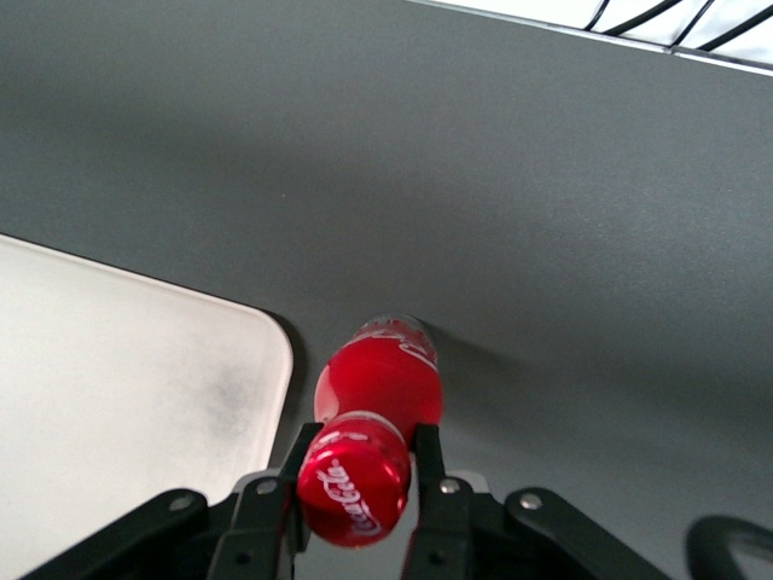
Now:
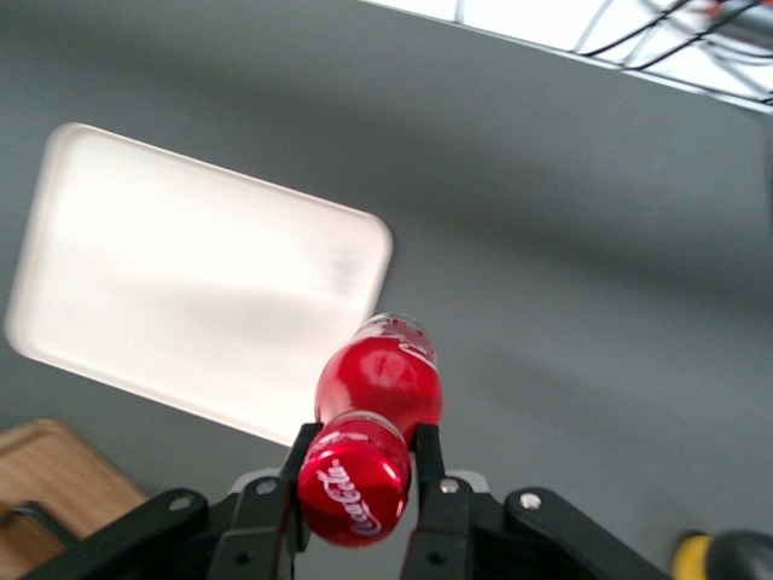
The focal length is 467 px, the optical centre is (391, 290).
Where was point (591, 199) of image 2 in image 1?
[630, 272]
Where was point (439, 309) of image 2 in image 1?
hidden
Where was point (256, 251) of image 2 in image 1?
[91, 371]
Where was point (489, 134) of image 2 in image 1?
[453, 171]
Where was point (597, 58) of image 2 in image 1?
[631, 37]
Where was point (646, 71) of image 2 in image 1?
[713, 53]
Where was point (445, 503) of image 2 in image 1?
on the gripper
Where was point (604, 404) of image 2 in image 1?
out of view
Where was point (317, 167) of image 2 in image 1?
[178, 235]
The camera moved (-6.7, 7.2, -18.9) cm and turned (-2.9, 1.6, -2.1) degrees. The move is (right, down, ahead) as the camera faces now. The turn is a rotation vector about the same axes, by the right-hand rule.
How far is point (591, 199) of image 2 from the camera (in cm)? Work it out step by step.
In image 1: (630, 272)
Lens distortion: small
With the camera's turn undone = (630, 272) rotated by (2.9, -1.6, 2.1) degrees = (615, 257)
Disparity in y = 257 - 199 = 58 px
Pixels from centre = 257 - 290 = -33 px
Depth = (focal length * move down - pixels from centre * move ahead) / disparity = (467 * 7.2 - (-33) * (-18.9)) / 58 = (3362.4 - 623.7) / 58 = 2738.7 / 58 = 47.2 cm
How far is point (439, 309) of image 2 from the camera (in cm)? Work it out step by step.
In image 1: hidden, so can't triangulate
Depth ≈ 48.7 cm
